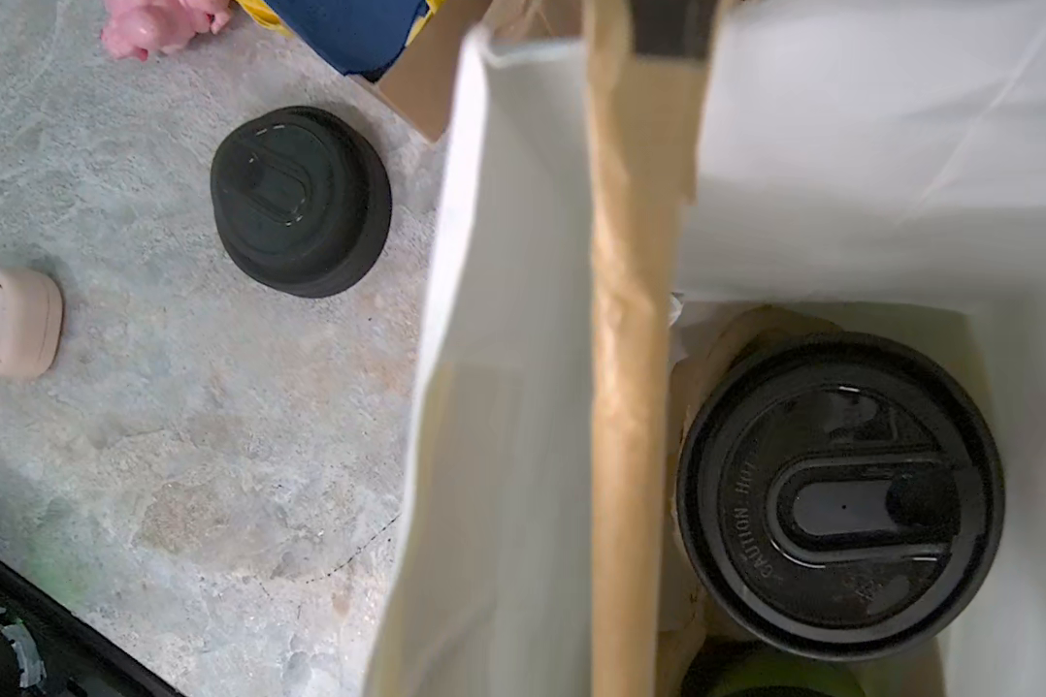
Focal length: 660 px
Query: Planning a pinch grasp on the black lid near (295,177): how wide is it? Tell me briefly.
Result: Width-wise, the black lid near (295,177) comes in at 88 mm.
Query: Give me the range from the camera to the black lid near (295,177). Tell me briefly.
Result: From the lens, the black lid near (295,177) is about 326 mm away.
